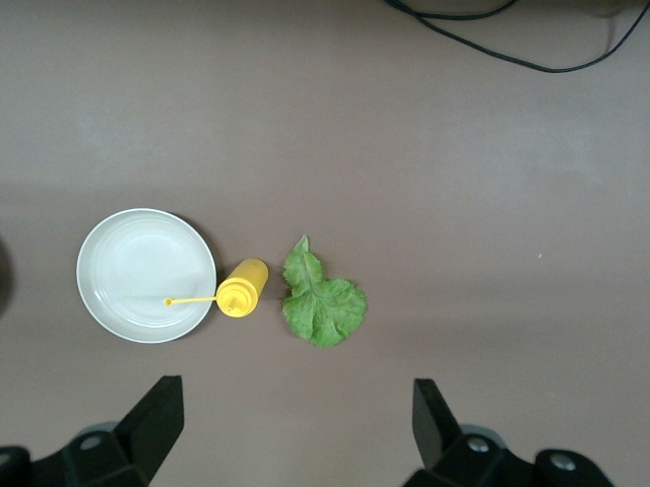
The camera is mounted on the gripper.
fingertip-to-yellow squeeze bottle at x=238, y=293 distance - 11.5 inches.
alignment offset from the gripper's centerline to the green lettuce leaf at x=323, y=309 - Right: 0.3 inches / down: 3.4 inches.
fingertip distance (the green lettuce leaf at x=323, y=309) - 16.9 inches.
